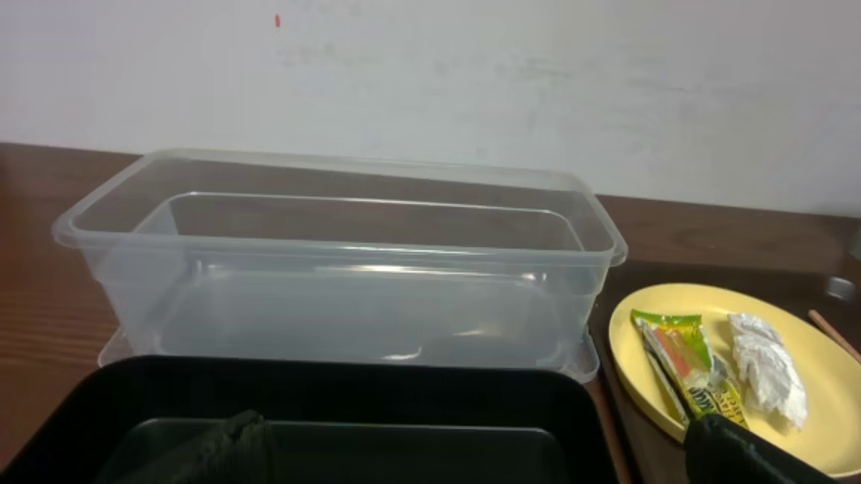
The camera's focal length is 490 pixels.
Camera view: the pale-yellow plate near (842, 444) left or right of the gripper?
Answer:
Going by the photo, right.
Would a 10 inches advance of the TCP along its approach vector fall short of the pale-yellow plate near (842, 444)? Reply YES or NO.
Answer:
NO
